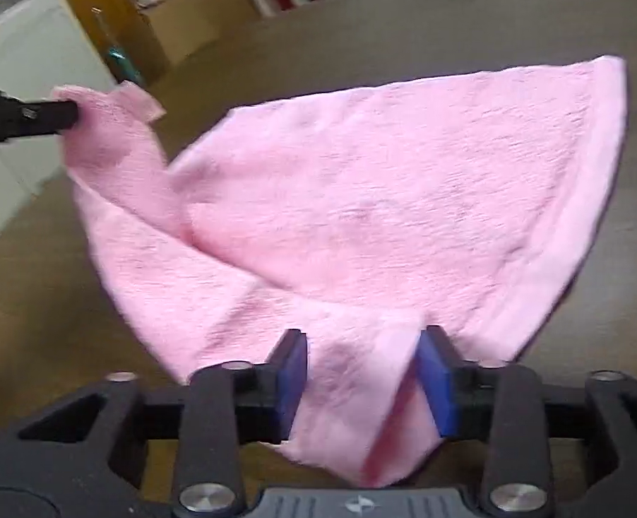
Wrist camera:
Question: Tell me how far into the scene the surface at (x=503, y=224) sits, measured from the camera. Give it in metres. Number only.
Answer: 0.202

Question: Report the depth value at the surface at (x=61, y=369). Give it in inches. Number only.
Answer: 11.1

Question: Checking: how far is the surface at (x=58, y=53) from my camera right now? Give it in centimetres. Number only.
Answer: 131.6

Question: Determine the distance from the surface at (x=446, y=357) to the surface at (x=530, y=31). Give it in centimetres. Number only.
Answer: 31.2

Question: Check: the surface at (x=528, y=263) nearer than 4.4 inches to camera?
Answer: no

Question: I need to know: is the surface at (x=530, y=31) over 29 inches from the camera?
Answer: no

